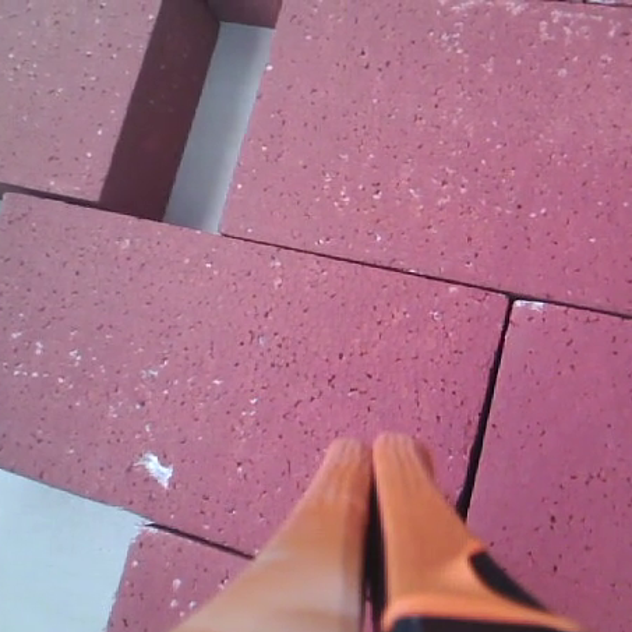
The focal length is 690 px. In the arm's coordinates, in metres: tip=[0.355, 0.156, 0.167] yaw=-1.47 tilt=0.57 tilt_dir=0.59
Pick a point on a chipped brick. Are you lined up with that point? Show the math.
Chipped brick: pixel (214, 363)
Going straight down, the gripper lands at: (477, 444)
Offset right in the image ≈ -0.110 m
Offset up in the image ≈ 0.030 m
Image right, in the arm's axes = (cos(yaw), sin(yaw)) = (cos(-1.47), sin(-1.47)) = (0.101, -0.995)
Image up, in the arm's axes = (-sin(yaw), cos(yaw)) = (0.995, 0.101)
Move = offset right × image right + offset up × image up = -0.110 × (0.101, -0.995) + 0.030 × (0.995, 0.101) = (0.019, 0.112) m
New position = tip + move = (0.355, 0.156) + (0.019, 0.112) = (0.374, 0.268) m
Distance to move = √(0.019² + 0.112²) = 0.114 m
Lined up (within 0.02 m)? 0.114 ≥ 0.02, so no
